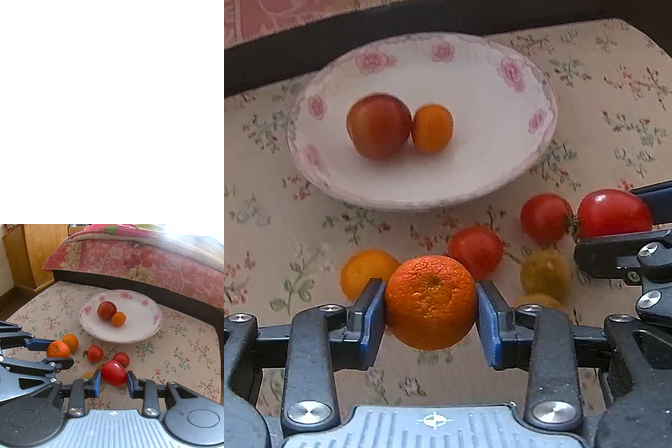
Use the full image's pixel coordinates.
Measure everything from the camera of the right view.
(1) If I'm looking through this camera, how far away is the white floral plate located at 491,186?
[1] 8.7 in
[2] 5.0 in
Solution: 1
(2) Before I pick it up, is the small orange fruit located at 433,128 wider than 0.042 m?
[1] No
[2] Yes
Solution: 1
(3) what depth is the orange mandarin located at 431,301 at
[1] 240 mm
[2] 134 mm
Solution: 2
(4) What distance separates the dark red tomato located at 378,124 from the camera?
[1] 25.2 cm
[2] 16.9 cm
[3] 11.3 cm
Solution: 1
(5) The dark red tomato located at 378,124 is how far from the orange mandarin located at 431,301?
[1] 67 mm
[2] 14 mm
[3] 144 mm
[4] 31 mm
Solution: 3
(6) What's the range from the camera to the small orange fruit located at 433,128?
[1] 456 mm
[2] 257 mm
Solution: 2
